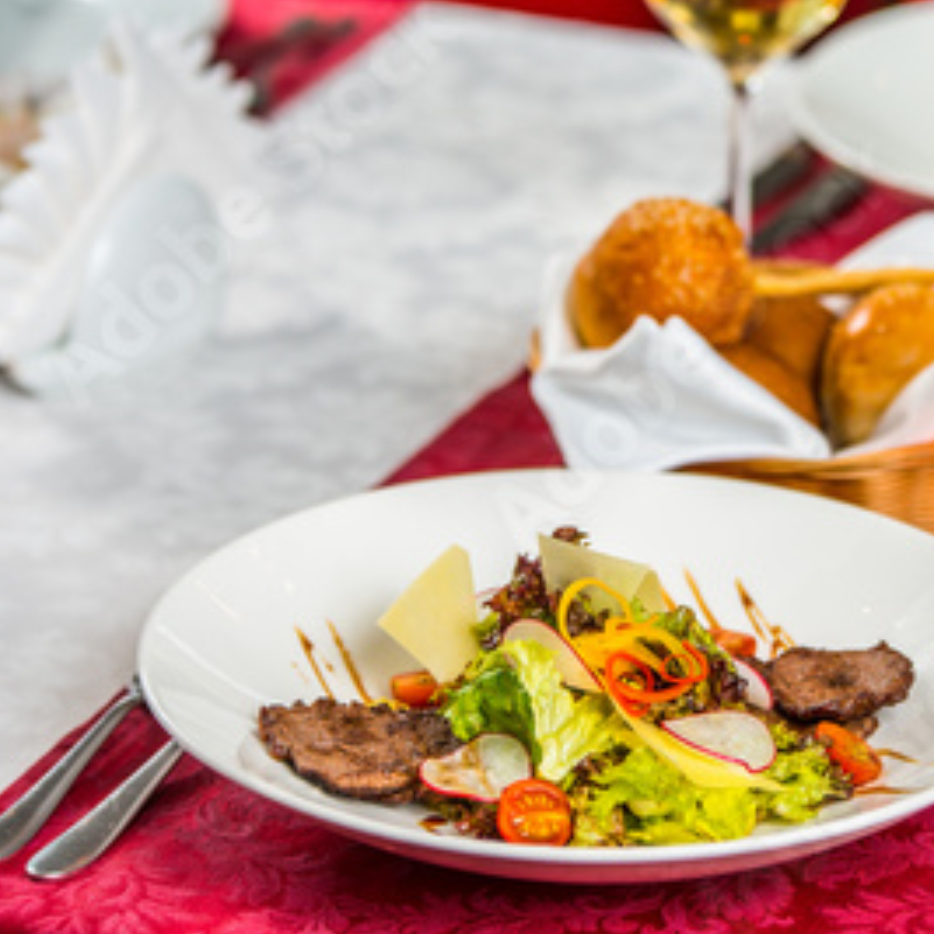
**What is the longest dimension of the salad garnish at pixel (x=582, y=711)?
Options: 183 millimeters | 88 millimeters | 379 millimeters | 789 millimeters**
183 millimeters

**Which of the wicker bread basket at pixel (x=914, y=470) and the salad garnish at pixel (x=582, y=711) is at the front, depth-wise?
Options: the wicker bread basket | the salad garnish**
the salad garnish

**Find the distance between the salad garnish at pixel (x=582, y=711) and the wicker bread basket at pixel (x=914, y=470).
Options: 450 millimeters | 208 millimeters | 45 millimeters | 96 millimeters**
208 millimeters

